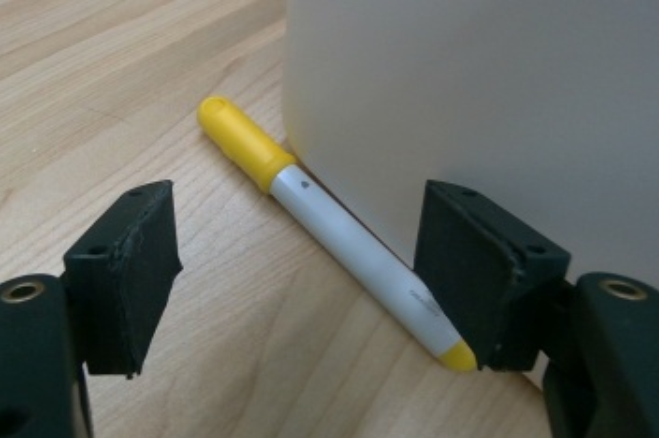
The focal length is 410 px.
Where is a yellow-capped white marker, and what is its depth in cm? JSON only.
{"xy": [328, 225], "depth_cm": 14.0}
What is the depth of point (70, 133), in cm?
16.8
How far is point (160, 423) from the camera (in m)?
0.122
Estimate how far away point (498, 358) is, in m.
0.080
